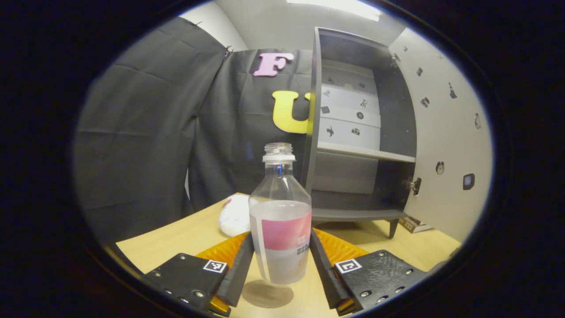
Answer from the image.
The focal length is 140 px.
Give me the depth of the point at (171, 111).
approximately 666 millimetres
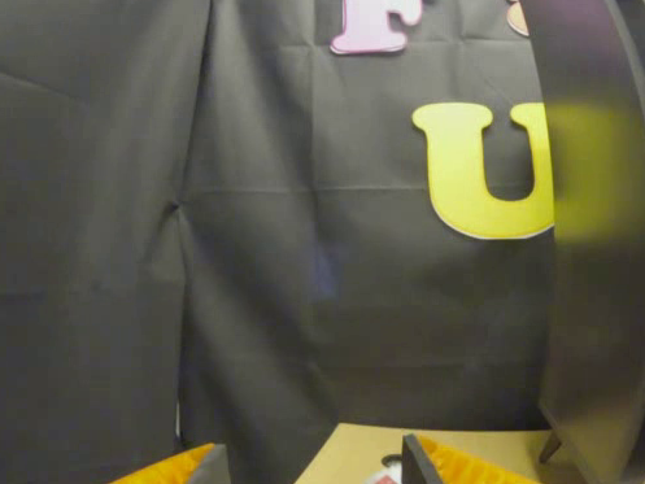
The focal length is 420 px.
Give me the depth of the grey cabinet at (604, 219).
approximately 435 millimetres
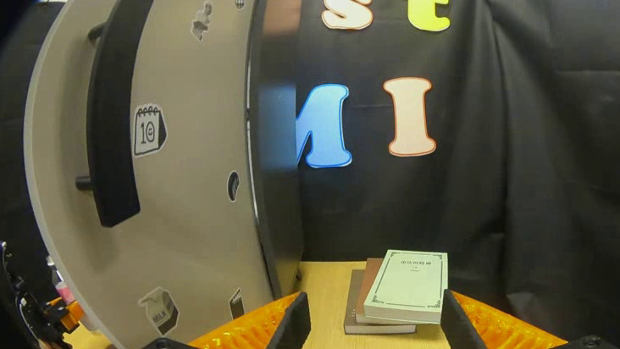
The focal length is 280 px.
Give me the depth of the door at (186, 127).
approximately 248 millimetres
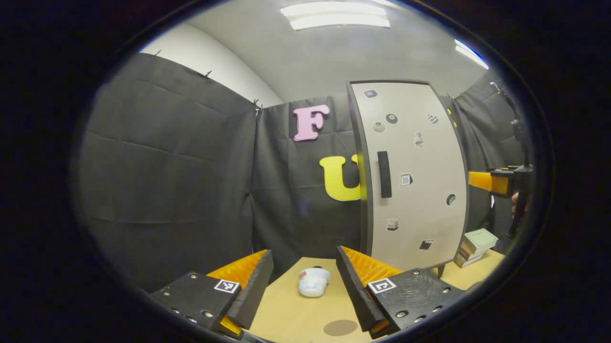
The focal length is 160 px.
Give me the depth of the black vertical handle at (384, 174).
approximately 432 millimetres
